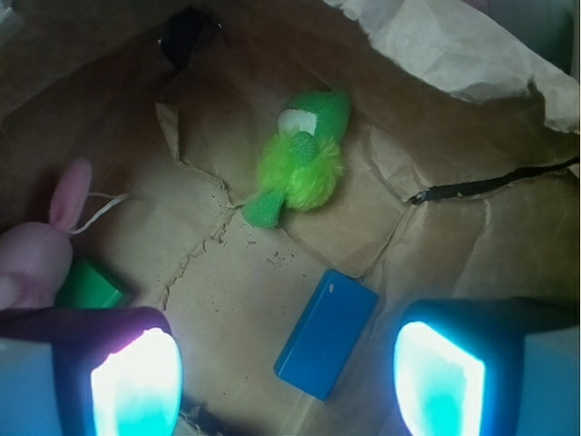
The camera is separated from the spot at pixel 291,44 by 14.8 centimetres.
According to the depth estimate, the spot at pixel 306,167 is 14.0 centimetres from the camera.
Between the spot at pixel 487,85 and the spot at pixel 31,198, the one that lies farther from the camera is the spot at pixel 31,198.
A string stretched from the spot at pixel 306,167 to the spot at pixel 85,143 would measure 11.7 centimetres.
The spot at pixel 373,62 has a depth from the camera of 13.1 centimetres.
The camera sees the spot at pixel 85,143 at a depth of 15.4 centimetres.
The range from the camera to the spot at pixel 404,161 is 16.2 centimetres.
